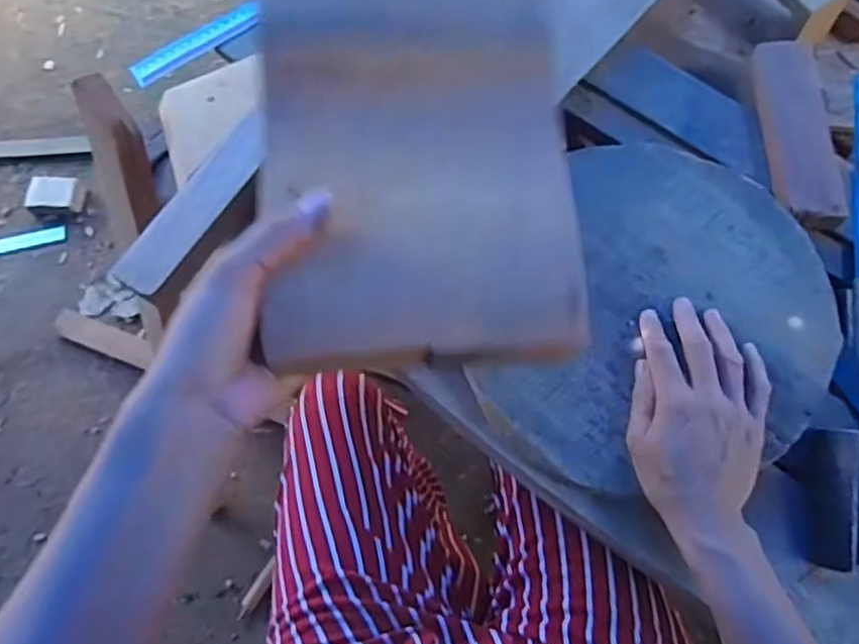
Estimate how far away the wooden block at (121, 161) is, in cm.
64.6
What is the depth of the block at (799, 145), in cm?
60.1
